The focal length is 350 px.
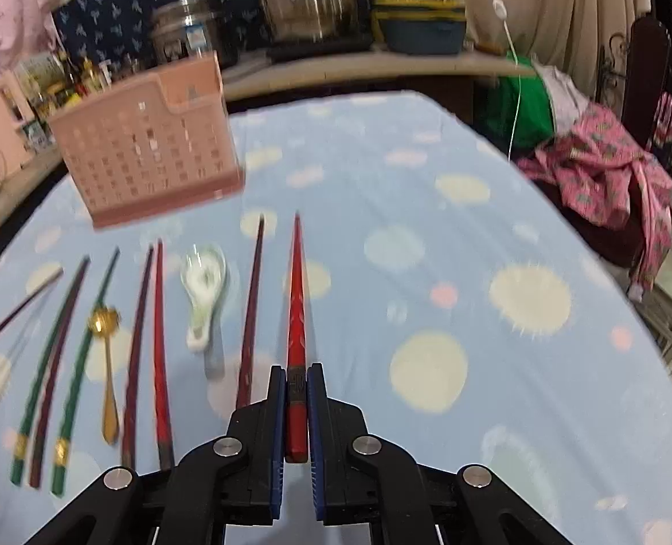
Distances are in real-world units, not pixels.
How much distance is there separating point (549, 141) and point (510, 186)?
0.693 metres

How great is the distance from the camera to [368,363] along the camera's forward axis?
0.650 feet

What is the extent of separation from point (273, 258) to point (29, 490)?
0.842ft

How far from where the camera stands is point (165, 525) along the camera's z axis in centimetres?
4.2

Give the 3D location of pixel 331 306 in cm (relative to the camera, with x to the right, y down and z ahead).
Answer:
(-0.3, 2.2, 23.2)

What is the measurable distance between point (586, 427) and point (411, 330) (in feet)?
0.416

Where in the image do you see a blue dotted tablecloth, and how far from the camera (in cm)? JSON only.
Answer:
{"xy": [439, 260], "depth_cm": 25.3}

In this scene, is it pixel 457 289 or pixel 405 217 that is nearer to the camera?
pixel 457 289

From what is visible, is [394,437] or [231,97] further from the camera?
[231,97]

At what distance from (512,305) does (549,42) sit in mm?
1297

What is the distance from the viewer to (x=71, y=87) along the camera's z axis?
816mm

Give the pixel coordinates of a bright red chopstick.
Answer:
(297, 306)

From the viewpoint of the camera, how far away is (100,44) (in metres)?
0.934

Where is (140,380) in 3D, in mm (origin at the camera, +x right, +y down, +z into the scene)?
(-126, 70, 199)

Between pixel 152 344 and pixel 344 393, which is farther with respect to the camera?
pixel 152 344

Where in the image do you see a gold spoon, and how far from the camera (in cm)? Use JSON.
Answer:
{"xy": [106, 358], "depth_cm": 21.4}

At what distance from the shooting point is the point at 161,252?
11.57 inches

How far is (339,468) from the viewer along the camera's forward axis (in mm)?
65

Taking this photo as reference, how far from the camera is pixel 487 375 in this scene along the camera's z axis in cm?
18.4

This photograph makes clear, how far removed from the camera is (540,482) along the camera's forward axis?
0.135 metres

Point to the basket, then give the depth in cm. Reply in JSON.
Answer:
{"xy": [147, 151], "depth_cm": 30.0}

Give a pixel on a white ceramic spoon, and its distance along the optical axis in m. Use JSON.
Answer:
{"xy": [204, 289], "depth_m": 0.253}
